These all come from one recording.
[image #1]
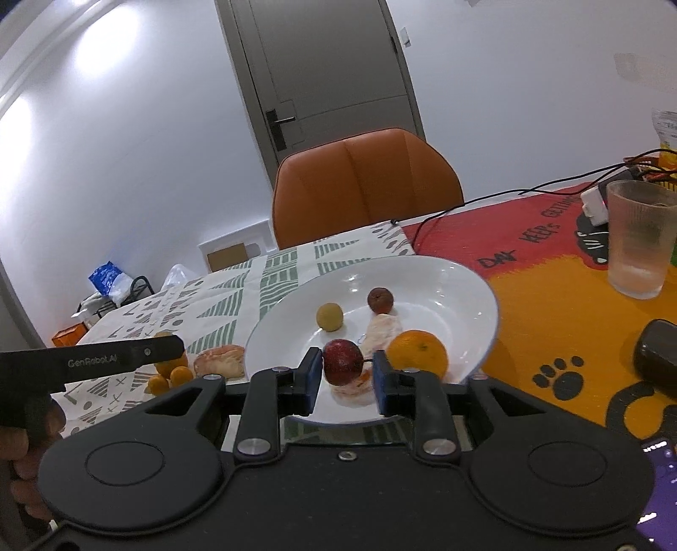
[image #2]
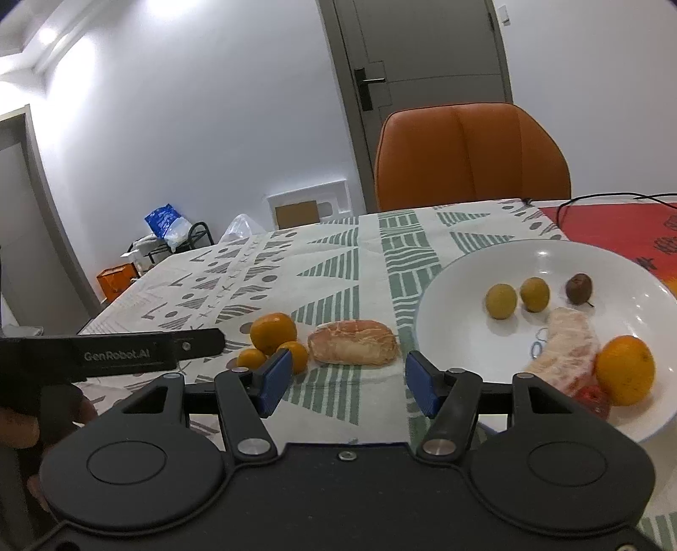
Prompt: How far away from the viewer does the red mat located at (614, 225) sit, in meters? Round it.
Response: Depth: 0.32 m.

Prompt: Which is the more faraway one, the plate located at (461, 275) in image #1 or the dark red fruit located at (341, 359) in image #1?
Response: The plate is more distant.

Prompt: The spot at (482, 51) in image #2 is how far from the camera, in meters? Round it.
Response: 1.18 m.

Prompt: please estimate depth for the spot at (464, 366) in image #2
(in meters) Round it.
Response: It's 0.19 m away.

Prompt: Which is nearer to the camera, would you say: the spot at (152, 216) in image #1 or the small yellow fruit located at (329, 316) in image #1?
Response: It's the small yellow fruit located at (329, 316) in image #1.

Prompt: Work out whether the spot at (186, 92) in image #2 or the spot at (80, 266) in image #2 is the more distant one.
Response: The spot at (80, 266) in image #2 is further.

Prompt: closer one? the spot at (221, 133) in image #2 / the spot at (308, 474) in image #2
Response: It looks like the spot at (308, 474) in image #2 is nearer.

